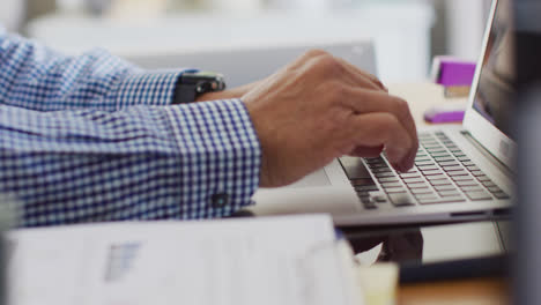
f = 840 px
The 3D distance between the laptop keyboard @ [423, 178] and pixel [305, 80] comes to 10.6 centimetres.
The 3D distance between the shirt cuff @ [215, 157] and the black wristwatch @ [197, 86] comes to 18.6 centimetres.
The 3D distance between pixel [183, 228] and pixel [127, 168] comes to 8.4 centimetres.
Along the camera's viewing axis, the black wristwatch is 68.4 centimetres out.
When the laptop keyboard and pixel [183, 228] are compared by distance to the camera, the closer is pixel [183, 228].
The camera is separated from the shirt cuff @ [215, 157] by 50.9 centimetres.
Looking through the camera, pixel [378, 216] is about 51.1 centimetres away.
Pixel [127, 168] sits 49.6 centimetres from the camera.
